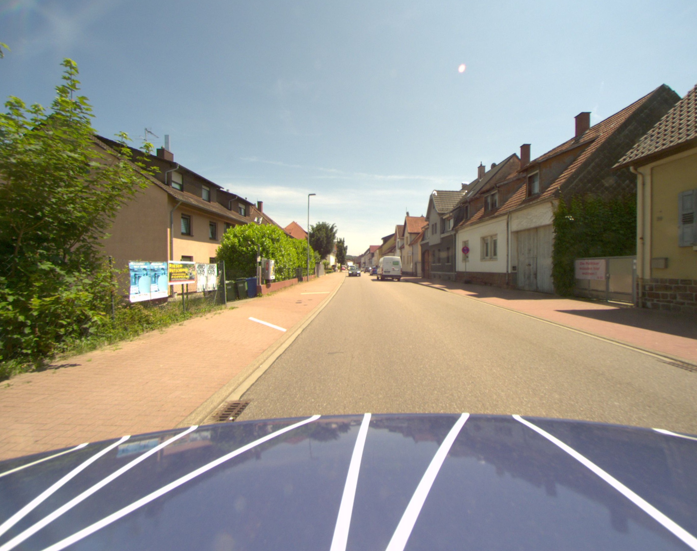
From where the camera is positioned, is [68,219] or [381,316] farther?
[381,316]

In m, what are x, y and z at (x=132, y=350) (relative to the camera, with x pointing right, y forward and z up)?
(-4.14, 5.95, -1.43)

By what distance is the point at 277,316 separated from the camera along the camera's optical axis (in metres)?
9.77

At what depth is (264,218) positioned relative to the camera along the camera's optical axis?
127 ft

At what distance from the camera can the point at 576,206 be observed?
12.0 meters

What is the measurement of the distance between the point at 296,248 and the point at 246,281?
12062mm

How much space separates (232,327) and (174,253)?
43.3ft

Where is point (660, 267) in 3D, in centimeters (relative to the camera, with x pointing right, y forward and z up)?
(944, 806, 23)

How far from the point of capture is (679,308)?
301 inches

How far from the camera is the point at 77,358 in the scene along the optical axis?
510cm

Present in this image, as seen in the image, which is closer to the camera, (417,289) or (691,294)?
(691,294)

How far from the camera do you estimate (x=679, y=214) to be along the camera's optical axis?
7.61 meters

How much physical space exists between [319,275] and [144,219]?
885 inches

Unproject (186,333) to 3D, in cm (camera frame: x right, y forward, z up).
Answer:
(-384, 724, -138)

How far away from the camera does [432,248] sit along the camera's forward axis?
1241 inches

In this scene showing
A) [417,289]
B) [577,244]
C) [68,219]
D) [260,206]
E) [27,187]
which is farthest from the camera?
[260,206]

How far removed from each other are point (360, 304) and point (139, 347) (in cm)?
784

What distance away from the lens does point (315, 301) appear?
1359cm

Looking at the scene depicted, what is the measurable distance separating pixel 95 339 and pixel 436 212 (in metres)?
28.8

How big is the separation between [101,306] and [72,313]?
1.35 m

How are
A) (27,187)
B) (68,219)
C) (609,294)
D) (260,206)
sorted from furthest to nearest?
(260,206) → (609,294) → (68,219) → (27,187)

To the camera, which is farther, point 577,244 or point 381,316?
point 577,244

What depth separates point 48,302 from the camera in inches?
175
